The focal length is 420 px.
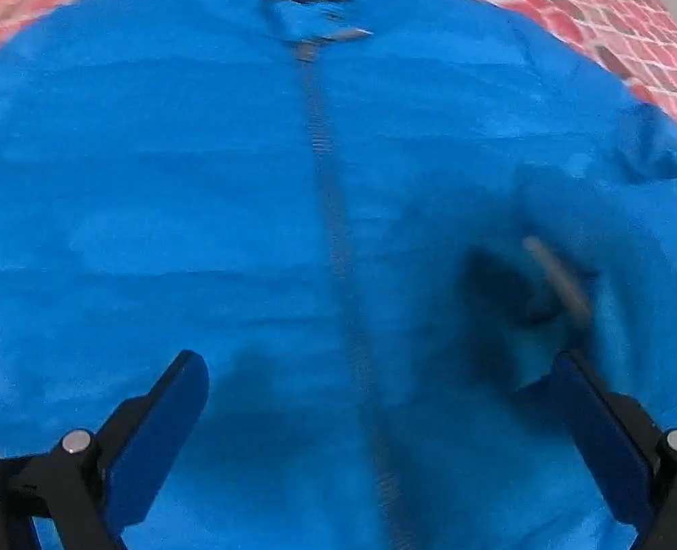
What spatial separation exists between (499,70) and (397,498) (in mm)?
246

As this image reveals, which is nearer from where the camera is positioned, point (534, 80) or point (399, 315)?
point (399, 315)

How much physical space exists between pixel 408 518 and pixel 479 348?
0.229 feet

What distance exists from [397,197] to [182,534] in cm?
15.8

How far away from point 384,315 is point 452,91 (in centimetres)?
14.0

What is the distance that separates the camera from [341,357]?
0.147 metres

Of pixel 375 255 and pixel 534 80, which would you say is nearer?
pixel 375 255

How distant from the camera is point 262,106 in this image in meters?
0.190

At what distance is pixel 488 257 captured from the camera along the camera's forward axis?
0.559 feet

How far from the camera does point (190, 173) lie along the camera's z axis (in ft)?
0.548

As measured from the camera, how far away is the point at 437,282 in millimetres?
163

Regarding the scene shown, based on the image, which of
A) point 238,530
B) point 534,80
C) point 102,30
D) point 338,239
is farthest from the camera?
point 534,80

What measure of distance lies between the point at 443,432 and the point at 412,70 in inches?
7.51

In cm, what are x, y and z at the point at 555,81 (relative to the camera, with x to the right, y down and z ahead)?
(14.6, -13.1, 23.4)

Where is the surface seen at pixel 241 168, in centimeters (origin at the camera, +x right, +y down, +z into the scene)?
(-4.2, -4.5, 17.3)

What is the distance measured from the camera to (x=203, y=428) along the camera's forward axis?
0.416ft

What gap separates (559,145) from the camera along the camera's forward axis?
0.208 metres

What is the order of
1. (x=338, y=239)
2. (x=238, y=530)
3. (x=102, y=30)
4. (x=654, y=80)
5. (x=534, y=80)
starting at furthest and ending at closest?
(x=654, y=80) > (x=534, y=80) > (x=102, y=30) > (x=338, y=239) > (x=238, y=530)

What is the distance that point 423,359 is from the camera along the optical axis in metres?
0.149

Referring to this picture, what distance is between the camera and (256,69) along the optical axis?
0.199m

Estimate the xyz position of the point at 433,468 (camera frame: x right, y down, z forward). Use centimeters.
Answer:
(3.1, 6.7, 13.0)

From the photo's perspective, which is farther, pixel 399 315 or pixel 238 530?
pixel 399 315

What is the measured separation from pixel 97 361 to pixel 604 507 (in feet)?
0.666
